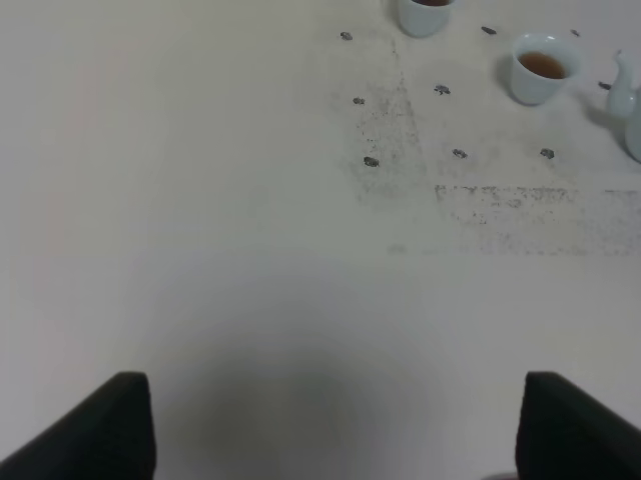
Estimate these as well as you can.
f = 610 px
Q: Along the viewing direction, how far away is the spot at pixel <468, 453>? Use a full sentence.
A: The distance from the camera to the spot at pixel <468, 453> is 345 millimeters.
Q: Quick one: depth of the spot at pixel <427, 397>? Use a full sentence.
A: The z-distance from the camera to the spot at pixel <427, 397> is 358 millimeters.
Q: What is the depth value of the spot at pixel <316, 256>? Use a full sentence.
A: The distance between the lens and the spot at pixel <316, 256> is 401 millimeters.
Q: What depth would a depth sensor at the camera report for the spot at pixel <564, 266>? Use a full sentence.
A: The distance from the camera to the spot at pixel <564, 266> comes out to 421 millimeters.
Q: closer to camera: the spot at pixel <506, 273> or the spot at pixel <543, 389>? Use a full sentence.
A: When the spot at pixel <506, 273> and the spot at pixel <543, 389> are compared by distance to the camera, the closer is the spot at pixel <543, 389>.
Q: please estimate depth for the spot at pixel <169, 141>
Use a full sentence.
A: The depth of the spot at pixel <169, 141> is 438 millimeters.
